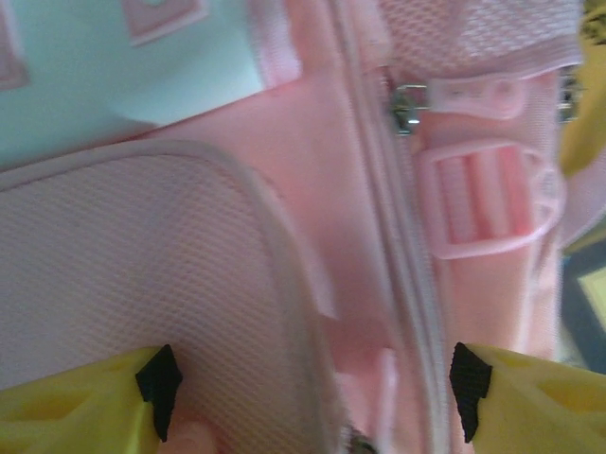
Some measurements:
[request] What's the distance to the point at (x=584, y=153) from the camera position?
[reply] Approximately 6.1 inches
[request] Tell me if the point at (x=48, y=180) is nearer to the camera than 2 inches.
[reply] No
[request] what is distance of the point at (x=372, y=48) to the camera
[reply] Approximately 4.3 inches
